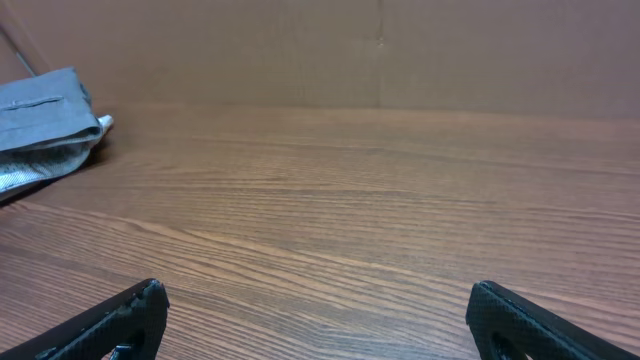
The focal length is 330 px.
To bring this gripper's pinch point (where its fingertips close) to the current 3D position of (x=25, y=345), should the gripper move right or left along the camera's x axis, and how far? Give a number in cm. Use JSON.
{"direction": "left", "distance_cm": 5.2}

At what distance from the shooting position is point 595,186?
1.231 ft

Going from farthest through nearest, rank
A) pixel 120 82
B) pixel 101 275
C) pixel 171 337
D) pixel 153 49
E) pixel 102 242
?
pixel 120 82 > pixel 153 49 > pixel 102 242 > pixel 101 275 > pixel 171 337

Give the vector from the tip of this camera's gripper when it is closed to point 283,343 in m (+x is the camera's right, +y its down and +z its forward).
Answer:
(-0.026, 0.095, 0.160)

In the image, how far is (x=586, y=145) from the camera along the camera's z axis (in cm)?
44.6

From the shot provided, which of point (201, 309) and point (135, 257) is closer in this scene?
point (201, 309)

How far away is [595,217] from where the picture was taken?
0.34m

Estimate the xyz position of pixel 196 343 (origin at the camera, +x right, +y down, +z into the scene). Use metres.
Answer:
(-0.098, 0.133, 0.261)

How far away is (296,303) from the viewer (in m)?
0.28

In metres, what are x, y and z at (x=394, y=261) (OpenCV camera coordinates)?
(0.074, 0.080, 0.312)

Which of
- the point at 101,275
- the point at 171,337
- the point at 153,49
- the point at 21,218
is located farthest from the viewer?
the point at 153,49

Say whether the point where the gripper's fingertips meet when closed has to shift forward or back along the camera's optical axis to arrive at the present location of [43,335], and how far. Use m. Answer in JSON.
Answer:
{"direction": "back", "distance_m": 0.033}

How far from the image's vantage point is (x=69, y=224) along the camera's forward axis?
1.337 feet

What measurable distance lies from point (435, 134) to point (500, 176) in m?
0.13

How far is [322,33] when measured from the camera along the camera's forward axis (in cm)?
56.5

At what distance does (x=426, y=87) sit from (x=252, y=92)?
1.129ft

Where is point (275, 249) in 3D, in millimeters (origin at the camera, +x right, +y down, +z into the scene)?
(-44, 74, 340)

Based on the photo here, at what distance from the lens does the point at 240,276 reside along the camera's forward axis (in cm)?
31.4

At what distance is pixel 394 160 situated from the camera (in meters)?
0.46

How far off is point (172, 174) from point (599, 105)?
665 millimetres

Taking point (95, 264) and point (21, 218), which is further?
point (21, 218)

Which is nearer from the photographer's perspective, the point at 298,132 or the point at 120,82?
the point at 298,132

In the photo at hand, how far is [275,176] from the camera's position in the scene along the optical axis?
0.45 meters

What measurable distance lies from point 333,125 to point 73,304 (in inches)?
16.92

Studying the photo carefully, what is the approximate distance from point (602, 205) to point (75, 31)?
100.1 centimetres

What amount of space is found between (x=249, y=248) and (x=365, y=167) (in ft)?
0.65

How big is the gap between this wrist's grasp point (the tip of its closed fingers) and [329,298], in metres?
0.20
